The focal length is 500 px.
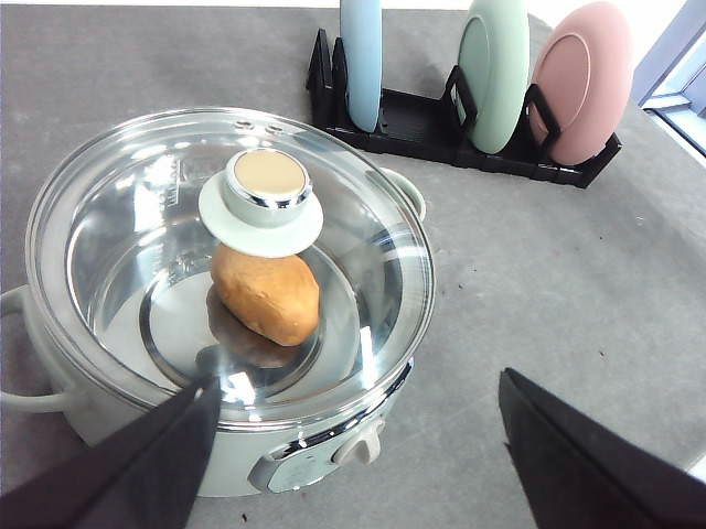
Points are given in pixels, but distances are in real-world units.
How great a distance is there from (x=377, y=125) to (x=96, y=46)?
34.8 cm

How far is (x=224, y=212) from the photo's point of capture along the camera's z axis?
277 millimetres

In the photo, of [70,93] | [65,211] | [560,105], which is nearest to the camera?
[65,211]

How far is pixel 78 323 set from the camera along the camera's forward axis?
26.3cm

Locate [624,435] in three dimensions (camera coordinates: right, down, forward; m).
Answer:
(0.248, 0.166, 0.486)

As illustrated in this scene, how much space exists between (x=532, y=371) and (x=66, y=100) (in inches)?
22.00

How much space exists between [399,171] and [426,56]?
1.024 feet

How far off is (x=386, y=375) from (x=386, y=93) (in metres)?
0.497

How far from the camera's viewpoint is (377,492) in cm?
38.4

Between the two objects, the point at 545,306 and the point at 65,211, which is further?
the point at 545,306

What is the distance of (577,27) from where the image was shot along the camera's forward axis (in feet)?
2.012

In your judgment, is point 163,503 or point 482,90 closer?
point 163,503

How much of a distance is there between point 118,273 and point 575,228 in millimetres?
551

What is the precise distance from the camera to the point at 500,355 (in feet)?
1.639

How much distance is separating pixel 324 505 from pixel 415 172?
16.20 inches

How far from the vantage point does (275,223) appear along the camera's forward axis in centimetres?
27.4

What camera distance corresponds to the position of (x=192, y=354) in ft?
1.198

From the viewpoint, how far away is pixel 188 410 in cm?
10.4

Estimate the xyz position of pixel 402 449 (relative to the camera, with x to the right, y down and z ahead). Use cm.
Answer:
(2.8, 15.2, 41.1)

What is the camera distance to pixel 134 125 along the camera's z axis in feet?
1.103

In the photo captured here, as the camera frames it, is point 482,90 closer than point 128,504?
No

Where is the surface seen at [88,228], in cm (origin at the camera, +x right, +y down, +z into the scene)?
(-17.4, -2.2, 31.5)

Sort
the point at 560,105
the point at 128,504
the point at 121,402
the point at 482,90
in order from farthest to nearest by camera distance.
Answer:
the point at 560,105 → the point at 482,90 → the point at 121,402 → the point at 128,504
